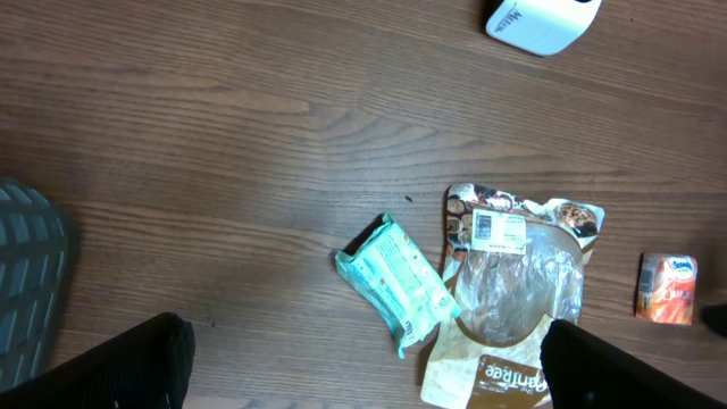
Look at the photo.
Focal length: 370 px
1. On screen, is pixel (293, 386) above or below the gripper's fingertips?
Pixel (293, 386) appears below the gripper's fingertips in the image.
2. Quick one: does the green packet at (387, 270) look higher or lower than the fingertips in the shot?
In the shot, the green packet at (387, 270) appears higher than the fingertips.
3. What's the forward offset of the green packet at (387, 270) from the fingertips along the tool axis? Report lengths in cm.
Still 20.6 centimeters.
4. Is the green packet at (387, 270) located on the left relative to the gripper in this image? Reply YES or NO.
NO
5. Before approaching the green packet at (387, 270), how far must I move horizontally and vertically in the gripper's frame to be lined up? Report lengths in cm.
It's 2.1 centimeters to the right and 13.0 centimeters down in the gripper's frame.
